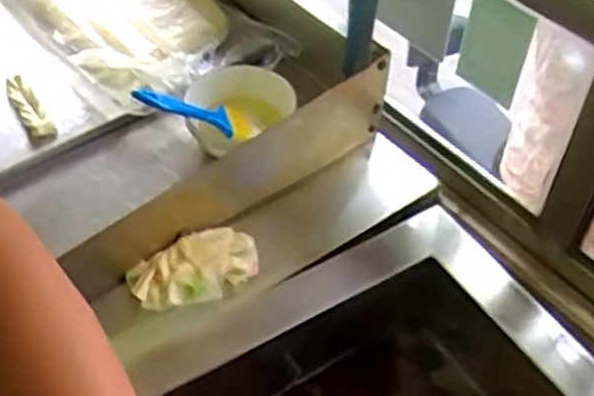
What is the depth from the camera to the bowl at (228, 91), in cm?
97.3
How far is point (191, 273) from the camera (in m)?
0.868
